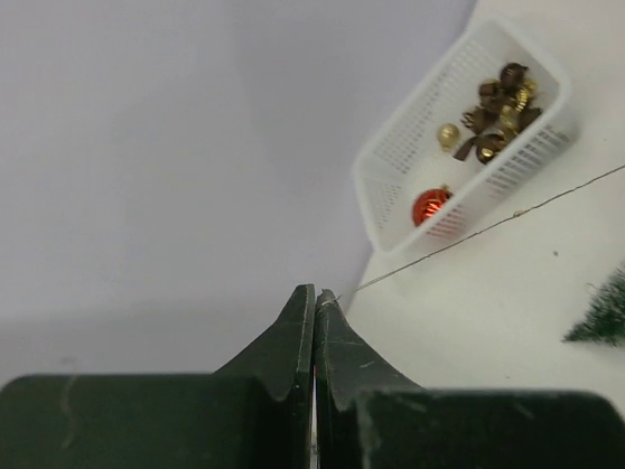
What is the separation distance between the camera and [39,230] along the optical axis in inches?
24.98

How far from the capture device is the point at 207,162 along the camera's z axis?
0.720 m

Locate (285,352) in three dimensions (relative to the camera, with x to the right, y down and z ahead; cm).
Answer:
(-0.6, 2.4, 8.9)

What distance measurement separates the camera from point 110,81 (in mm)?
640

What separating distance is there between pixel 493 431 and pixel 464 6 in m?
1.006

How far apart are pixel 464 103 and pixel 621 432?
810 mm

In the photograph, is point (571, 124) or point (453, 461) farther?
point (571, 124)

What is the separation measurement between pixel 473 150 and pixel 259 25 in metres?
0.404

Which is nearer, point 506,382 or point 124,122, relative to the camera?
point 506,382

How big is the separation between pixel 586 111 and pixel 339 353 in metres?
0.644

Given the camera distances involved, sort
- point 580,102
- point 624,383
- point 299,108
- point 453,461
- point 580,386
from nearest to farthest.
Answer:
1. point 453,461
2. point 624,383
3. point 580,386
4. point 580,102
5. point 299,108

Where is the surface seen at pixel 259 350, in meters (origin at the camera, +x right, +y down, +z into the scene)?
(-0.011, 0.024, 0.090)

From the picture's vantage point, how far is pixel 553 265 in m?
0.551

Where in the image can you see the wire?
(526, 210)

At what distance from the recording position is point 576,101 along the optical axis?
605mm

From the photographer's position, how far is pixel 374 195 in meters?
0.831

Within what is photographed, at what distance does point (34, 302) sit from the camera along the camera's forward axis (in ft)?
2.123

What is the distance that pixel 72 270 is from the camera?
662 millimetres
